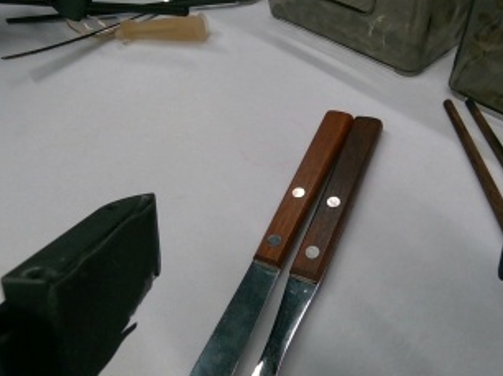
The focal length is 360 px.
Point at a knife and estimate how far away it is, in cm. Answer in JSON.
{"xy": [313, 258], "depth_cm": 14.5}
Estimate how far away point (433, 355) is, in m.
0.125
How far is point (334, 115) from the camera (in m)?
0.197
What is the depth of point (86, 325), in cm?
6.1
